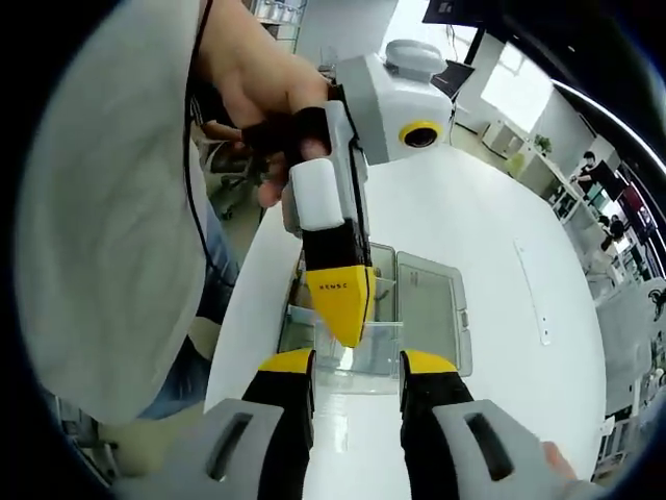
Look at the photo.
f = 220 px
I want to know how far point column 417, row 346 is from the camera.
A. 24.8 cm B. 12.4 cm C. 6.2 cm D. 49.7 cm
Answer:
A.
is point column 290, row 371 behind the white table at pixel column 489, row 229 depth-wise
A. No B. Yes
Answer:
A.
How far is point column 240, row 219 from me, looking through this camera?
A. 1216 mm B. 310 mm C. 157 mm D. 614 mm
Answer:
A.
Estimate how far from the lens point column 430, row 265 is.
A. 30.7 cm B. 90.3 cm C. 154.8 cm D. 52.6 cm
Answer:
A.
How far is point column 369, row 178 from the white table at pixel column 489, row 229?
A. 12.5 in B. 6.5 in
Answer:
A.
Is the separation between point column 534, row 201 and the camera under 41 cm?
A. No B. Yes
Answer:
A.
